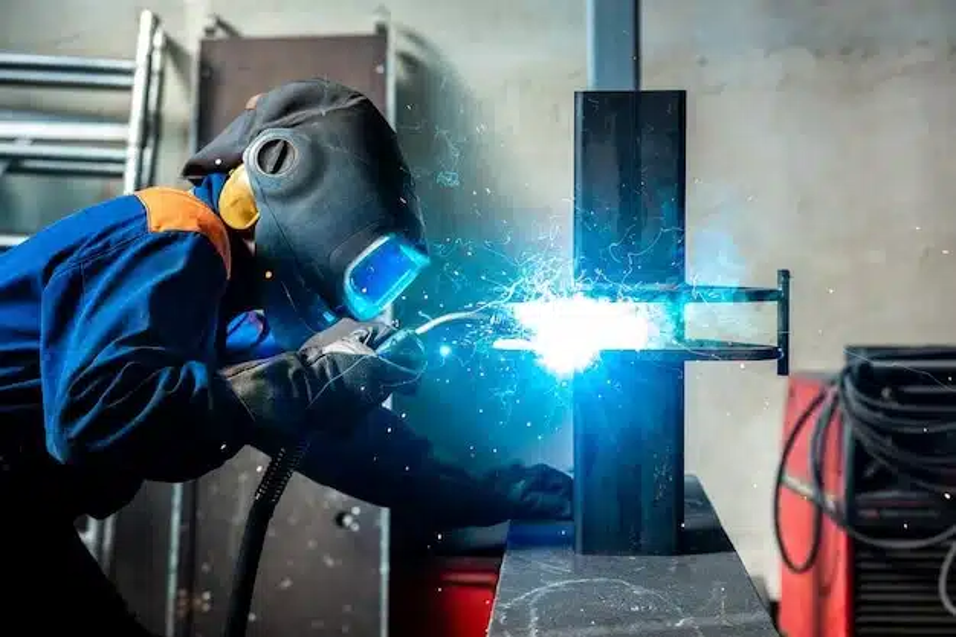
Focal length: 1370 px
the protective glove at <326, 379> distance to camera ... 1.74 meters.
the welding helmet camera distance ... 1.80 meters.
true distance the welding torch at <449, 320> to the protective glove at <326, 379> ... 0.21 meters.
